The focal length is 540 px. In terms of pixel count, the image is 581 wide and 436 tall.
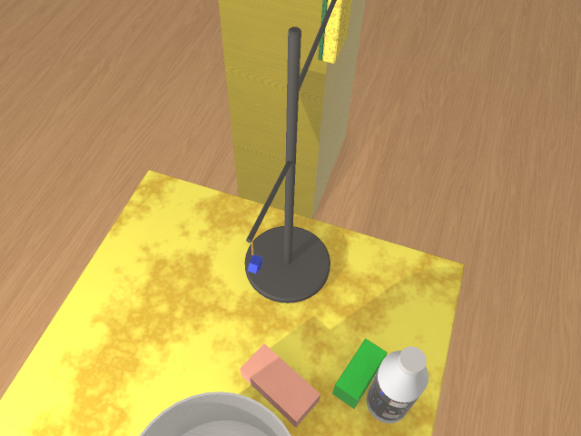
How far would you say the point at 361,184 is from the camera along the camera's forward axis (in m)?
2.09

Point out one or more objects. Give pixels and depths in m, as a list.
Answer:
- block (359,373): 0.727 m
- bottle (398,384): 0.630 m

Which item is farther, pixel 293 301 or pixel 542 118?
pixel 542 118

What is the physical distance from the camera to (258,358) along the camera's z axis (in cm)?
75.1

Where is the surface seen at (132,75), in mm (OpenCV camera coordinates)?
(-705, -636, 2412)

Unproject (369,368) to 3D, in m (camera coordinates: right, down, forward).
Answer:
(0.108, 0.204, 0.732)

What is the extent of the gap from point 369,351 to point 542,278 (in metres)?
1.37

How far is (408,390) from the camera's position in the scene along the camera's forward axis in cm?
62.9

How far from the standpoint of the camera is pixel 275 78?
58.36 inches

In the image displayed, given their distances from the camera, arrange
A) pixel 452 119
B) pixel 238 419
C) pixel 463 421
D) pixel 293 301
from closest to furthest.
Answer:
pixel 238 419 < pixel 293 301 < pixel 463 421 < pixel 452 119

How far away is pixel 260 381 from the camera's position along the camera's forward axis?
0.73 m

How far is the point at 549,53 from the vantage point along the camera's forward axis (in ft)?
8.39

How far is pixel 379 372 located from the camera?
2.143 ft

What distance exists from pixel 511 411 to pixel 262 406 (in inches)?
49.69

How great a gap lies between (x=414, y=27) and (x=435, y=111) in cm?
57.1

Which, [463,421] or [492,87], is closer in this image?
[463,421]

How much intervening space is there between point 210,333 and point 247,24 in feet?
2.86

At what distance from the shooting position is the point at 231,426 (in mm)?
726
